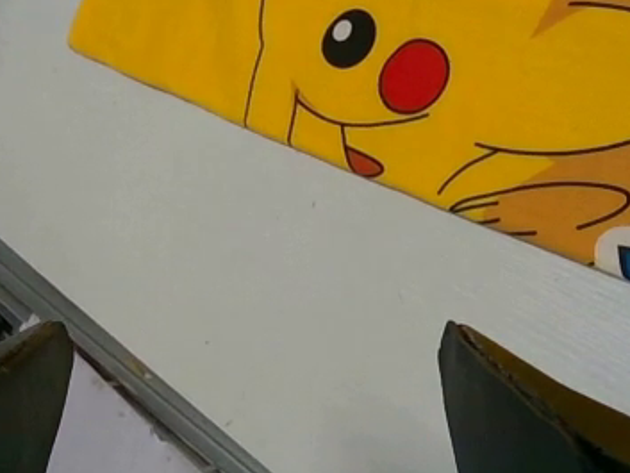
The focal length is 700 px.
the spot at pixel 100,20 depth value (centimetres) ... 47
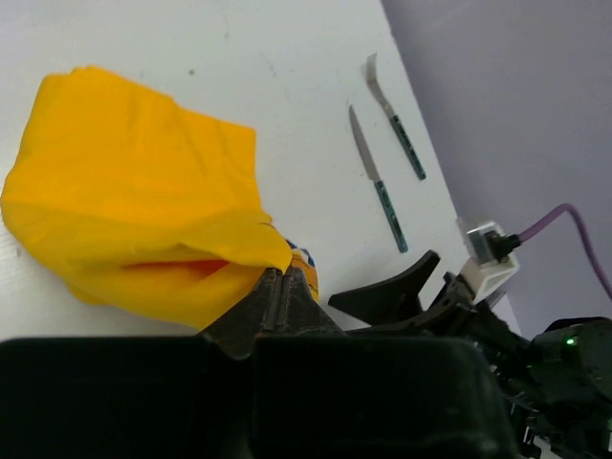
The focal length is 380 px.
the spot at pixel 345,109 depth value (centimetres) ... 55
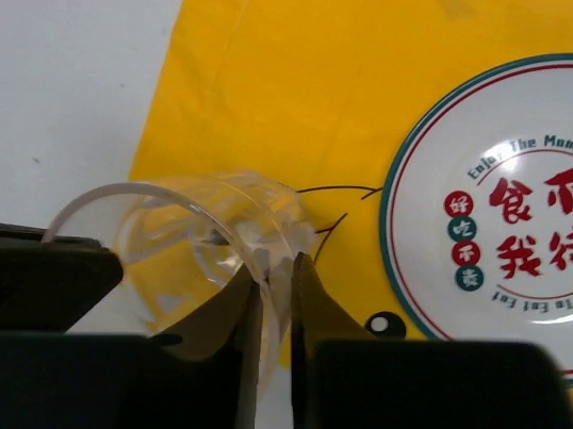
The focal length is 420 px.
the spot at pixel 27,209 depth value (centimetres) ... 36
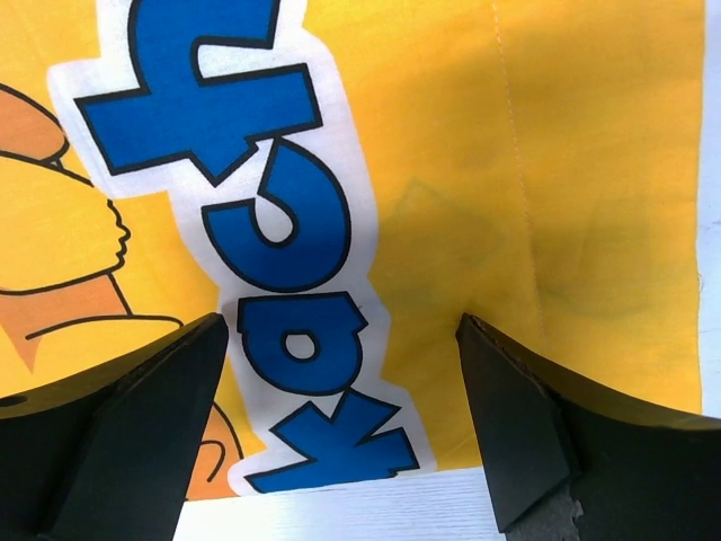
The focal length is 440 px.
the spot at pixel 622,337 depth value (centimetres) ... 14
